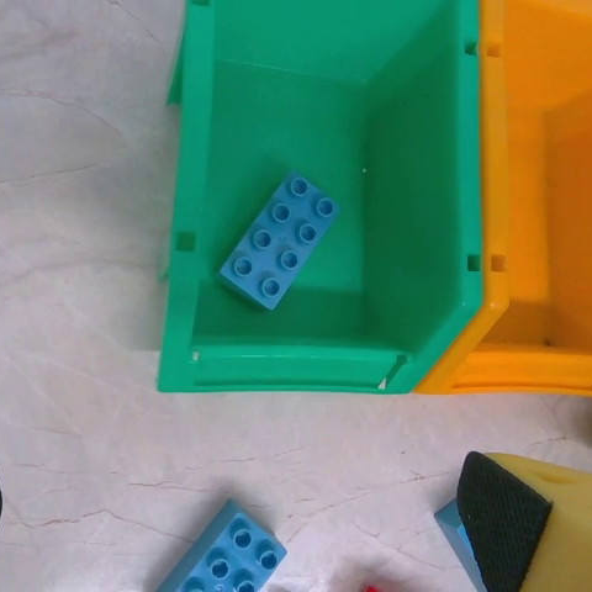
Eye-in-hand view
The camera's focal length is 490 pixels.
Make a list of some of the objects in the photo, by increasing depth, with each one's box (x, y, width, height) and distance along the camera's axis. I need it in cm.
1. blue toy brick: [157, 500, 129, 92], 21.8 cm
2. blue toy brick: [221, 173, 118, 137], 23.0 cm
3. green plastic bin: [159, 0, 323, 393], 26.6 cm

